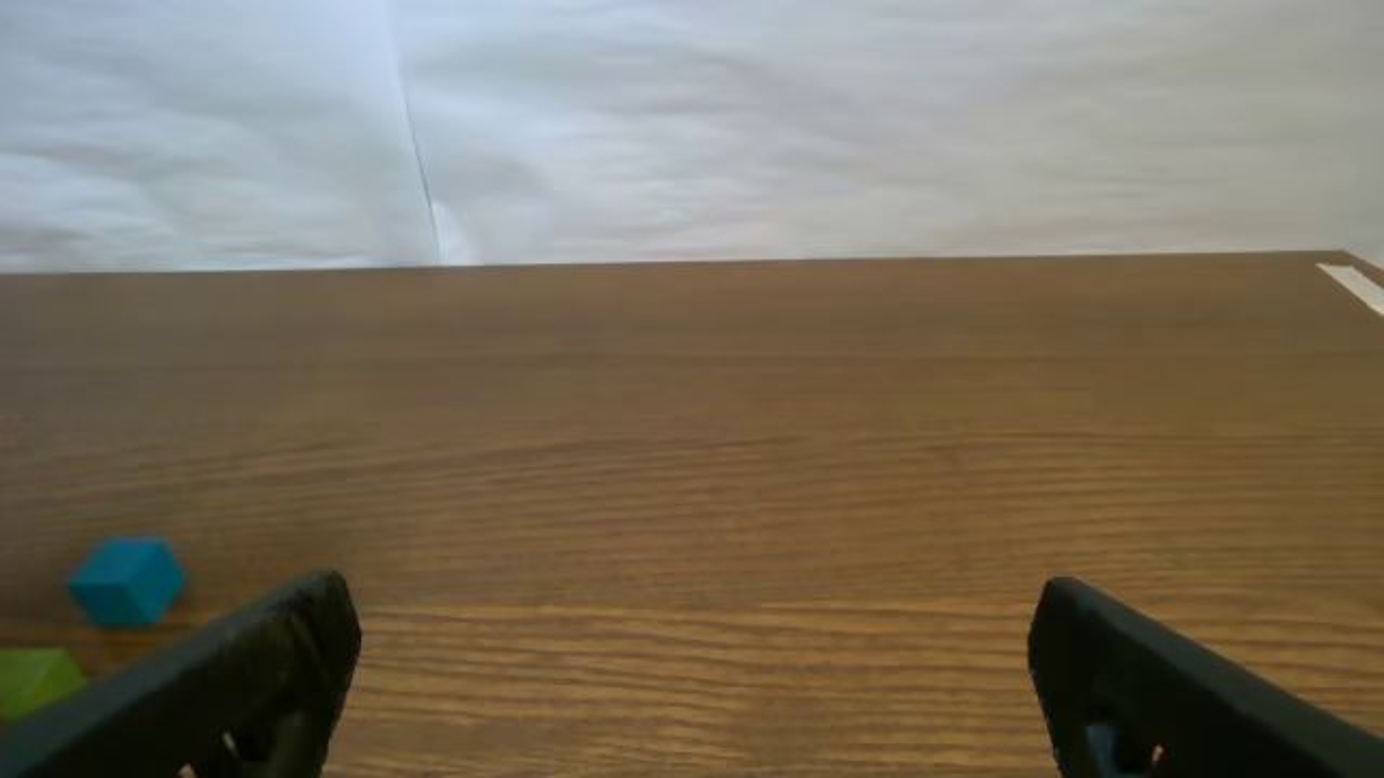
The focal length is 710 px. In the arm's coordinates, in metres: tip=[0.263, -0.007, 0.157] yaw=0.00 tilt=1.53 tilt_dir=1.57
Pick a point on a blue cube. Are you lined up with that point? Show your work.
Blue cube: pixel (126, 582)
Where the gripper would land, going straight down: below the picture
Gap right in the picture ≈ -0.247 m
Gap up in the picture ≈ 0.143 m
Picture right, in the arm's axes = (cos(yaw), sin(yaw)) = (cos(0.00), sin(0.00)) = (1.000, 0.000)
Picture up, in the arm's axes = (-sin(yaw), cos(yaw)) = (0.000, 1.000)
Move = gap right * picture right + gap up * picture up = -0.247 * (1.000, 0.000) + 0.143 * (0.000, 1.000) = (-0.247, 0.143) m
Target = tip + move = (0.263, -0.007) + (-0.247, 0.143) = (0.016, 0.136) m
Length of the move = sqrt((-0.247)^2 + 0.143^2) = 0.285 m
Lined up (within 0.02 m)? 0.285 >= 0.02, so no
